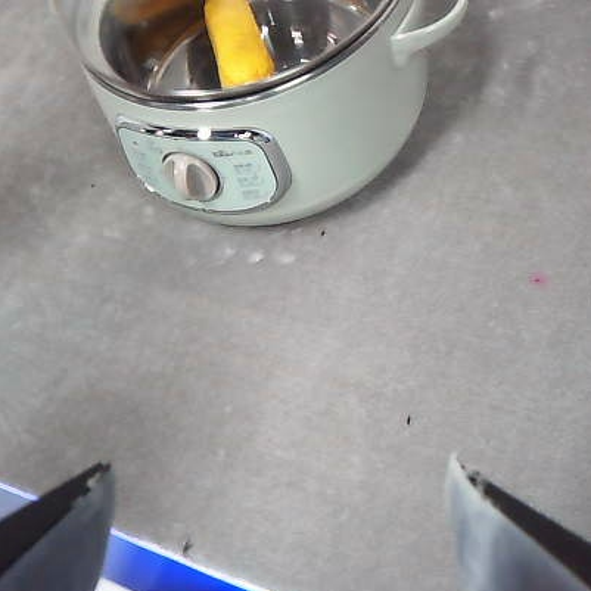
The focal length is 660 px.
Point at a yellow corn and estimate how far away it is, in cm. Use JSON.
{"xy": [242, 58], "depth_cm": 48.4}
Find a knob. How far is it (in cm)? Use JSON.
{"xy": [193, 177], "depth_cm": 43.7}
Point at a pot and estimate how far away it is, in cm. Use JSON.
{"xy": [271, 148], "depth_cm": 41.9}
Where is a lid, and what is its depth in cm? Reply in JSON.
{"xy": [154, 50], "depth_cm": 53.1}
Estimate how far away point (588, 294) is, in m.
0.439
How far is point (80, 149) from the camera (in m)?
0.600
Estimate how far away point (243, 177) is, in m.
0.436
